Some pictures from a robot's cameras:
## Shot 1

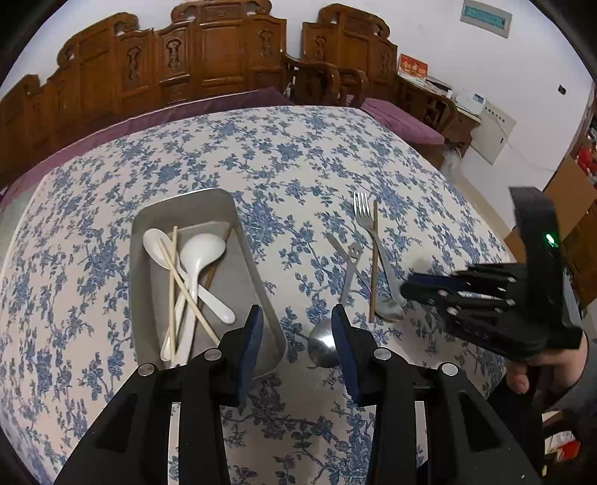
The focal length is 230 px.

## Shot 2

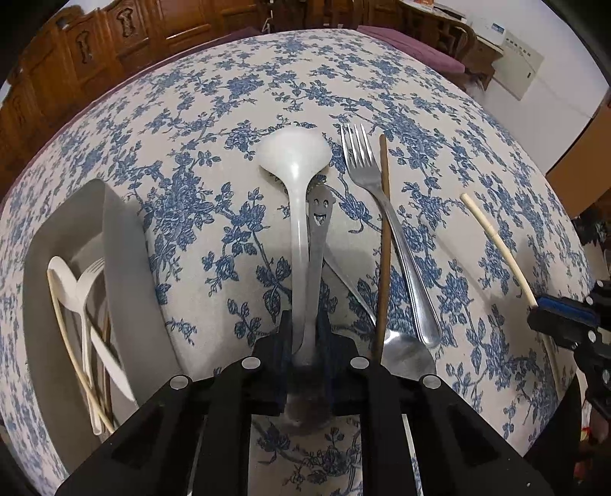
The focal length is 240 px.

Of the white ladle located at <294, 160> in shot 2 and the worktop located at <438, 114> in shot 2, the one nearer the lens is the white ladle.
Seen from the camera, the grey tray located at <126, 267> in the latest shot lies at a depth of 4.3in.
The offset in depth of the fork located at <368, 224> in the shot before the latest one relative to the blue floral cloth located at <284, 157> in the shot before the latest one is -3.2in.
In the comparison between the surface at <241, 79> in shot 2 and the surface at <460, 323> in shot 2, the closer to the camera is the surface at <460, 323> in shot 2.
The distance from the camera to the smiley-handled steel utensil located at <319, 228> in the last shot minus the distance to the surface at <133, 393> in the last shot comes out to 3.4in.
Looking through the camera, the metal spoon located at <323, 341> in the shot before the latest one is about 8.6in away.
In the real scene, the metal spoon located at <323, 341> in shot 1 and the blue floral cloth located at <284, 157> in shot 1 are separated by 12.9in, point to point.
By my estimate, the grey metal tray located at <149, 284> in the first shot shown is 8.7in from the camera.
